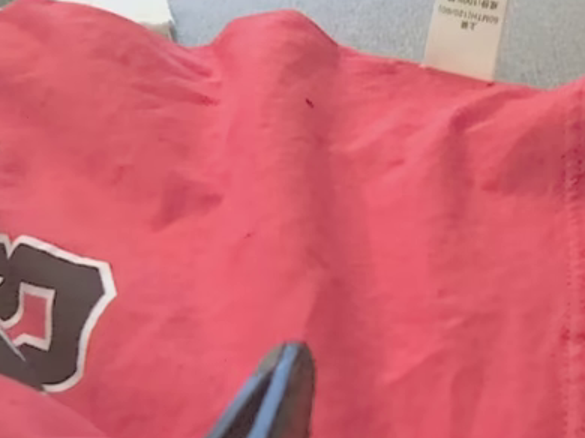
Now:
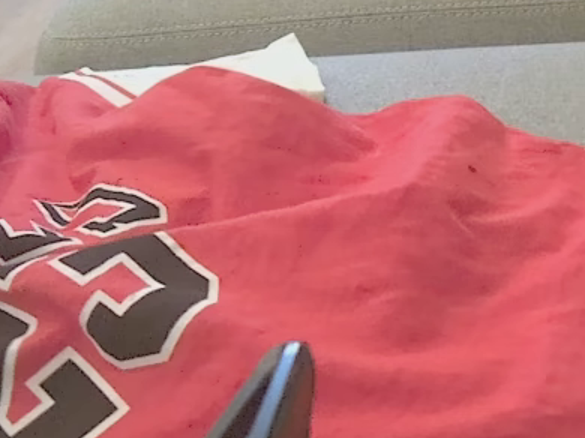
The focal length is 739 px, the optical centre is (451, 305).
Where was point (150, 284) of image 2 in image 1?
moved
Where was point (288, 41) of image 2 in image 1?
out of view
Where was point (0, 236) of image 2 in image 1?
moved
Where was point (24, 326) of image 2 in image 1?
moved
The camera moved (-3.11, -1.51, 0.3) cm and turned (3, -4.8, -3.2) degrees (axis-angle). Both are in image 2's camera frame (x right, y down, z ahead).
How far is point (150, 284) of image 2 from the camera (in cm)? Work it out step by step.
Match in image 1: it moved, so can't triangulate
Depth by eye ≈ 21.7 cm
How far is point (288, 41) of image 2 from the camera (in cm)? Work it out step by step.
Match in image 1: out of view, so can't triangulate
Depth by eye ≈ 42.0 cm
